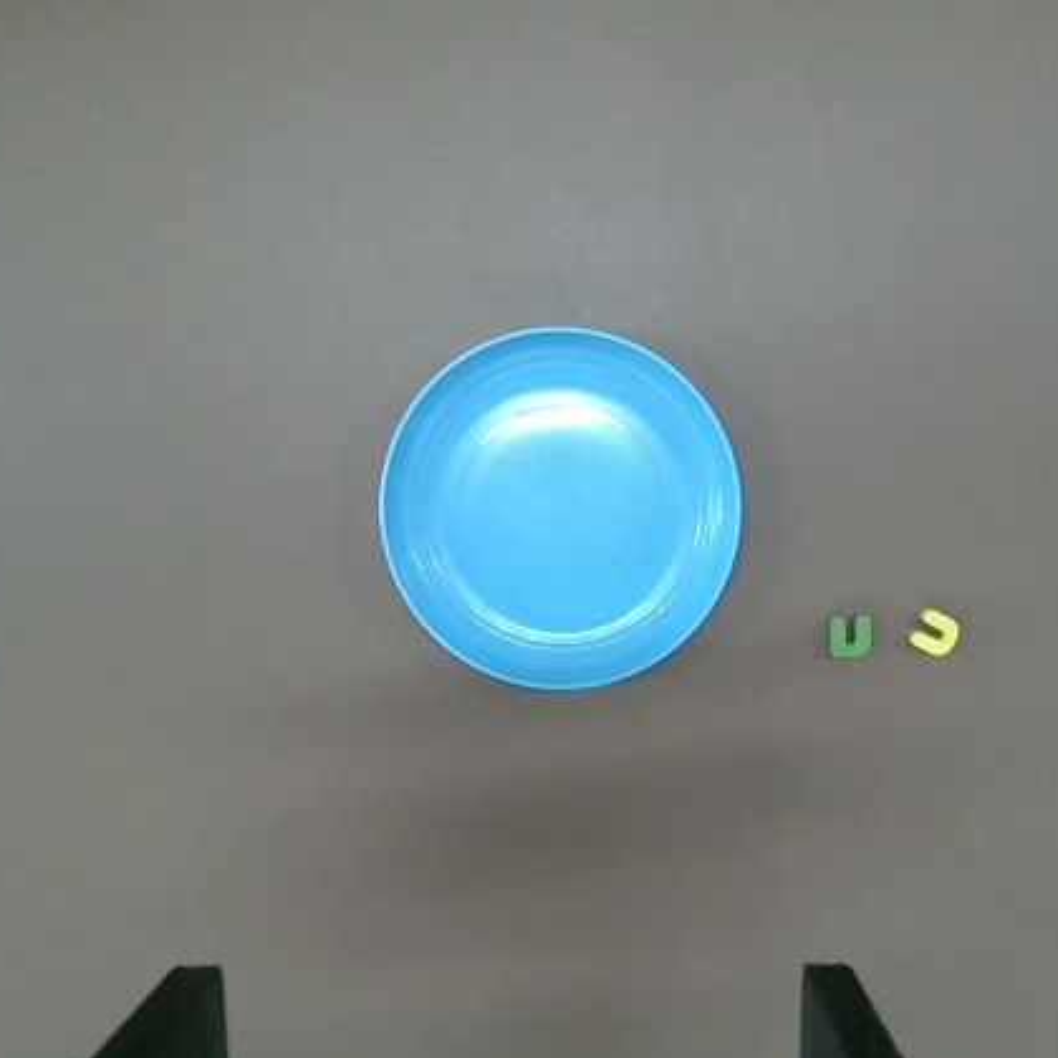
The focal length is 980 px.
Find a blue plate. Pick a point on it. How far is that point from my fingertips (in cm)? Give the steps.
Where the fingertips would meet: at (517, 987), depth ≈ 16.4 cm
Blue plate: at (561, 478), depth ≈ 55.0 cm
Forward = object depth − fingertip depth = 55.0 − 16.4 = 38.6 cm
Right of the fingertips ≈ 0.1 cm
Down from the fingertips ≈ -14.0 cm
Straight-line distance = √(forward² + right² + down²) = √(38.6² + 0.1² + (-14.0)²) = 41.1 cm
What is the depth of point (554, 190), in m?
0.528
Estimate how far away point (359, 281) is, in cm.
53.7
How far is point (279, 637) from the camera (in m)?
0.571
